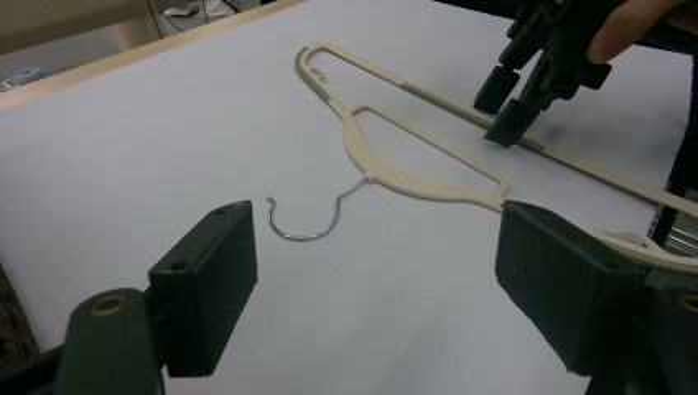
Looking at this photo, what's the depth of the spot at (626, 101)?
34.7 cm or so.
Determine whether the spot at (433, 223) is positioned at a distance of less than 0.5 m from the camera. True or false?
True
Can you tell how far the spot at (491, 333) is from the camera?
I'd say 18.5 cm.
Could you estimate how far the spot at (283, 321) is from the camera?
The depth is 19.2 cm.
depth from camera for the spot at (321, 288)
Close to 20.6 cm.
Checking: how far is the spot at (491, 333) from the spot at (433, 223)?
~7.8 cm
